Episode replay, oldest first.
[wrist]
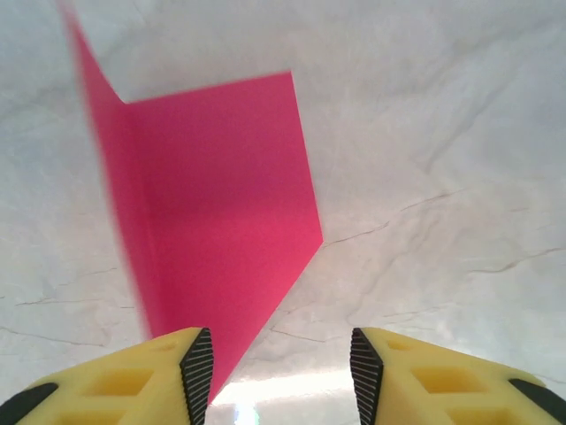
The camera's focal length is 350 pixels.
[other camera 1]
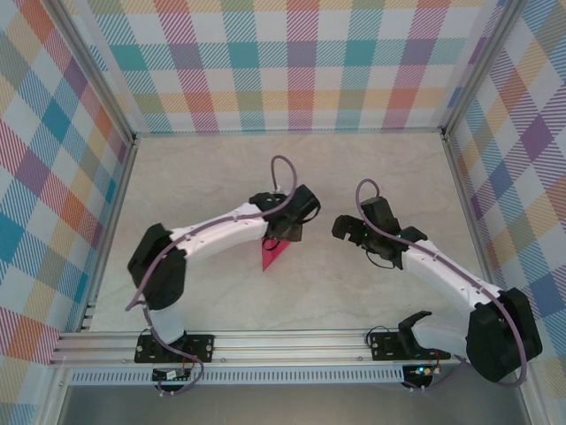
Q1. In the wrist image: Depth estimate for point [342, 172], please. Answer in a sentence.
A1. I'd estimate 19 centimetres.

